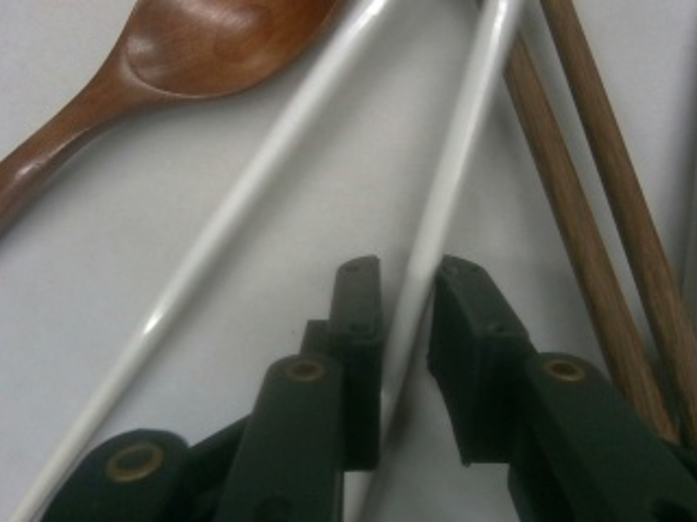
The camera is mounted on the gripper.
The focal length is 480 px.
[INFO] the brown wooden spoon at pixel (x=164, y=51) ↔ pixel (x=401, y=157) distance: 0.06 m.
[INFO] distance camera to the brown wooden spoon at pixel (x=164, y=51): 0.11 m.
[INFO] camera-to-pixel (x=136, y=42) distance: 0.11 m.
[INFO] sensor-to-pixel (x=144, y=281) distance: 0.12 m.
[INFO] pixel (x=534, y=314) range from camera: 0.11 m.
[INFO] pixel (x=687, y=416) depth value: 0.09 m.
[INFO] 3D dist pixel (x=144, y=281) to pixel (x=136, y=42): 0.06 m.
